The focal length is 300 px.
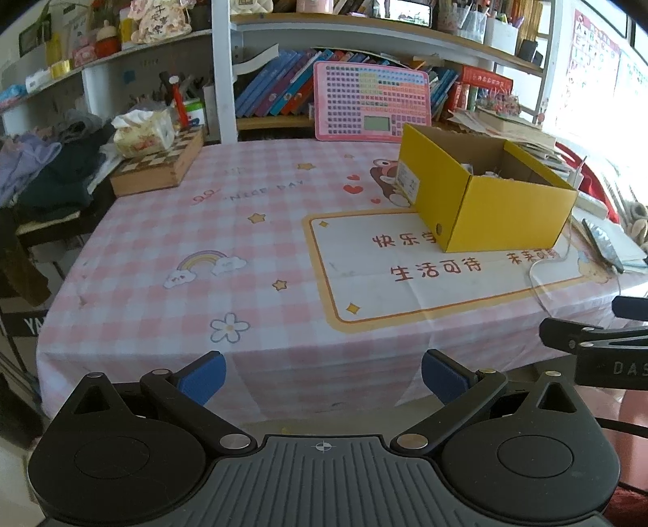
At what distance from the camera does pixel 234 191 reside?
1.597 ft

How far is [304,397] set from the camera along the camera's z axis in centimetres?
31.3

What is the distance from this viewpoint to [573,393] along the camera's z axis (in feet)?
0.209

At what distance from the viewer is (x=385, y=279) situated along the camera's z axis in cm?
34.5

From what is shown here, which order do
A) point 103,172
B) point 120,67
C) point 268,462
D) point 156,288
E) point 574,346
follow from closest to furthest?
point 268,462, point 574,346, point 156,288, point 103,172, point 120,67

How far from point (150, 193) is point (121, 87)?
62.3 cm

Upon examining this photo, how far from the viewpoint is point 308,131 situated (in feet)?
2.407

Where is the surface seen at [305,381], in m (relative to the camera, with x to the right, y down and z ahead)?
(-0.020, 0.103, 0.297)

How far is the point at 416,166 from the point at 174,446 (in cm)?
47.3

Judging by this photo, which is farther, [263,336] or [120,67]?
[120,67]

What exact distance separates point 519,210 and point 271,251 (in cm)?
34.1

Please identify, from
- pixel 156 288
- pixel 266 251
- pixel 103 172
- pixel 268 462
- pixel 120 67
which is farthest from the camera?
pixel 120 67

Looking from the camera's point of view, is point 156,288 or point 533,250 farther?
point 533,250

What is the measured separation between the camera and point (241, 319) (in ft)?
0.968

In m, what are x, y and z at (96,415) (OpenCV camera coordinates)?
(-0.061, 0.036, 0.058)

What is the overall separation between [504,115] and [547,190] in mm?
506

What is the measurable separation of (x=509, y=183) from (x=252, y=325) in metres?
0.343

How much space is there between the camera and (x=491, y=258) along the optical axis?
0.387 meters

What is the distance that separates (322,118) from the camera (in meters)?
0.660

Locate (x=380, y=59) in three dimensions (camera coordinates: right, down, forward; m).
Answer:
(0.147, -0.587, 0.641)

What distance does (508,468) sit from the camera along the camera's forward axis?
0.146ft

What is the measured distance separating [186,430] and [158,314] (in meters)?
0.269
